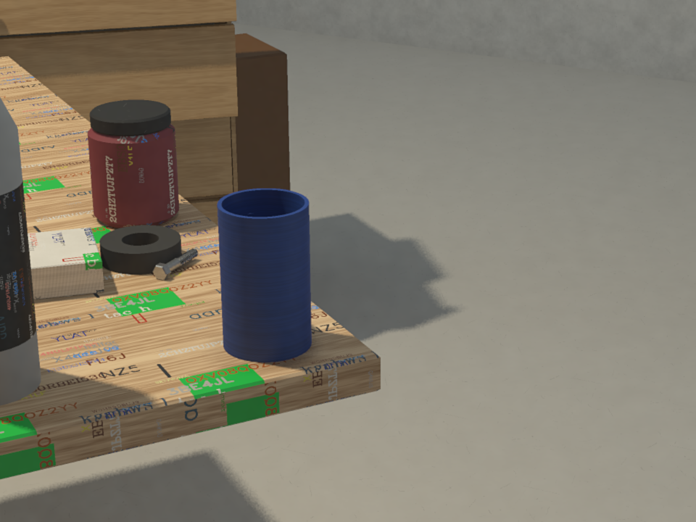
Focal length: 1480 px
distance between the box at (x=65, y=263) and the bolt at (x=170, y=266): 0.09 meters
the bolt at (x=170, y=266) or point (x=679, y=125) in front: The bolt at (x=170, y=266)
closer: point (x=280, y=473) or point (x=96, y=123): Point (x=96, y=123)
